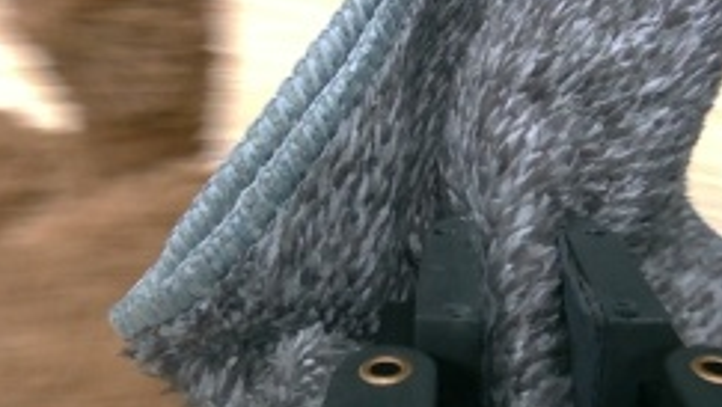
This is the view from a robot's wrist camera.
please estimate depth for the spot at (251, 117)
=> Around 33.6 centimeters.
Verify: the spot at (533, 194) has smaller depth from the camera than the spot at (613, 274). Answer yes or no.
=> no
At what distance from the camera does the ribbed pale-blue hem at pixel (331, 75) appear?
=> 9.7 centimeters.
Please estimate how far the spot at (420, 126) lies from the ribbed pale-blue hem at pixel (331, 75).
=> About 1.7 centimeters, straight-line.
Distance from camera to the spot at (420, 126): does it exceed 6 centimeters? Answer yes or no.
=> yes
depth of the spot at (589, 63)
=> Depth: 10.9 centimeters.
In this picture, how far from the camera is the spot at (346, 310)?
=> The depth is 10.3 centimeters.
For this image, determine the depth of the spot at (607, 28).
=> About 11.1 centimeters from the camera.
